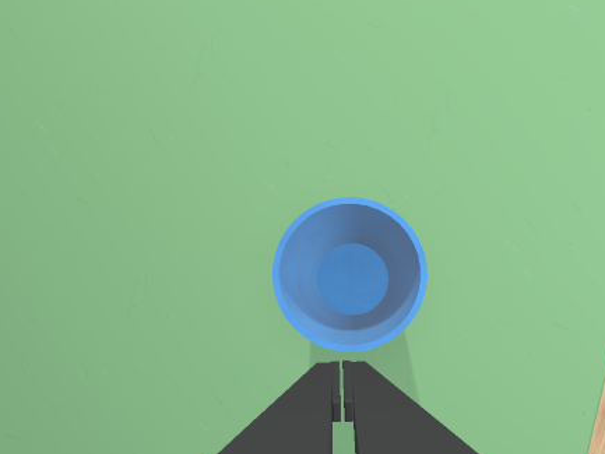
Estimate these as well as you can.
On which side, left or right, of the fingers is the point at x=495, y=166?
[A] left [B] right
B
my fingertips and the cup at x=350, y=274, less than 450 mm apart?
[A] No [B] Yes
B
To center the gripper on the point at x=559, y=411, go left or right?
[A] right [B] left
A
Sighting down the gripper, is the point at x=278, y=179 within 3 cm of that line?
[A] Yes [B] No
B
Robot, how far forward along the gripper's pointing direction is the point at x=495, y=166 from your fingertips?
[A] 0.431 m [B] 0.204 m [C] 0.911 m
B
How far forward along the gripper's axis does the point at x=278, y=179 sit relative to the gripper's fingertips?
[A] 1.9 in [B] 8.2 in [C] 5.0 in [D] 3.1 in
B
